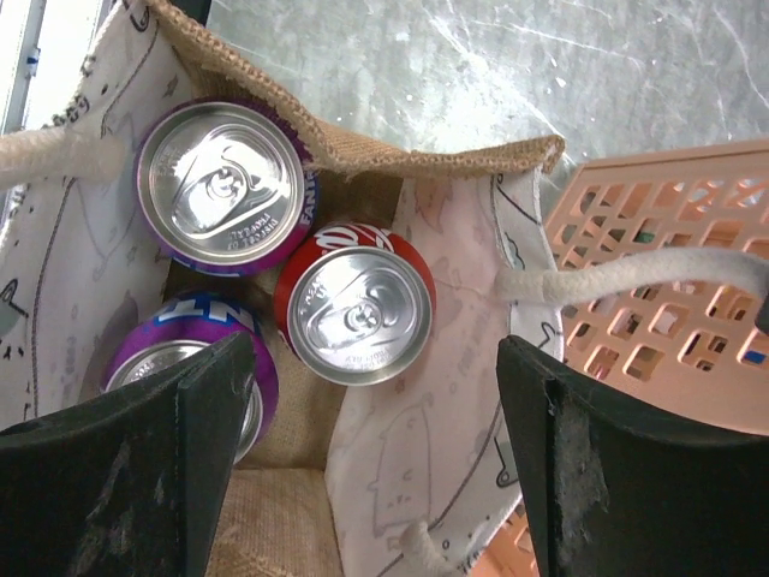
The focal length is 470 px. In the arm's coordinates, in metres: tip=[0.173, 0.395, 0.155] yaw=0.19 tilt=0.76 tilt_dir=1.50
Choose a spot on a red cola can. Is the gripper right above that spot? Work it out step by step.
Red cola can: pixel (356, 287)
Going straight down, the gripper lands at: (367, 318)
Gap right in the picture ~ -0.005 m
Gap up in the picture ~ 0.012 m
Picture right, in the arm's axes = (cos(yaw), sin(yaw)) = (cos(0.19), sin(0.19)) = (0.982, 0.189)
Picture up, in the arm's axes = (-sin(yaw), cos(yaw)) = (-0.189, 0.982)
Move = gap right * picture right + gap up * picture up = -0.005 * (0.982, 0.189) + 0.012 * (-0.189, 0.982) = (-0.007, 0.011) m
Target = tip + move = (0.173, 0.395) + (-0.007, 0.011) = (0.166, 0.406) m
Length of the move = sqrt((-0.007)**2 + 0.011**2) = 0.013 m
Lined up (within 0.02 m)? 0.013 < 0.02, so yes
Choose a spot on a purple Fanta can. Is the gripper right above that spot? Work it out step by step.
Purple Fanta can: pixel (196, 319)
Going straight down, the gripper lands at: (367, 318)
Gap right in the picture ~ -0.062 m
Gap up in the picture ~ 0.001 m
Picture right, in the arm's axes = (cos(yaw), sin(yaw)) = (cos(0.19), sin(0.19)) = (0.982, 0.189)
Picture up, in the arm's axes = (-sin(yaw), cos(yaw)) = (-0.189, 0.982)
Move = gap right * picture right + gap up * picture up = -0.062 * (0.982, 0.189) + 0.001 * (-0.189, 0.982) = (-0.061, -0.011) m
Target = tip + move = (0.173, 0.395) + (-0.061, -0.011) = (0.112, 0.384) m
Length of the move = sqrt((-0.061)**2 + (-0.011)**2) = 0.062 m
Lined up (within 0.02 m)? 0.062 >= 0.02, so no
